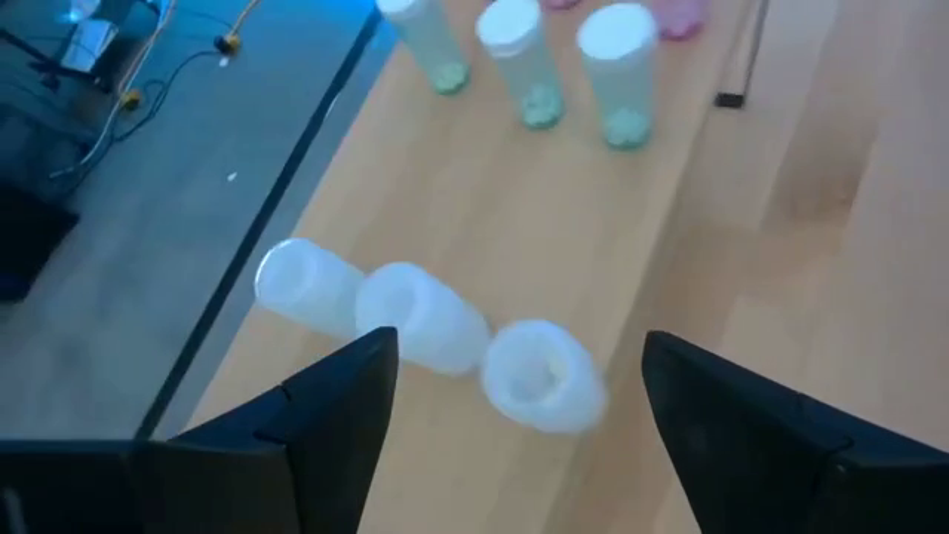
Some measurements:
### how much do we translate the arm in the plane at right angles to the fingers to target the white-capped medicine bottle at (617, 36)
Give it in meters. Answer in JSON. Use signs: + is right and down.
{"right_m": 0.040, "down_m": -0.077}

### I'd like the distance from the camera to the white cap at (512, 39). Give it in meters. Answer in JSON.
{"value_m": 0.195}

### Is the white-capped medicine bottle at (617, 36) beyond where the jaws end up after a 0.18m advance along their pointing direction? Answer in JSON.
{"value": false}

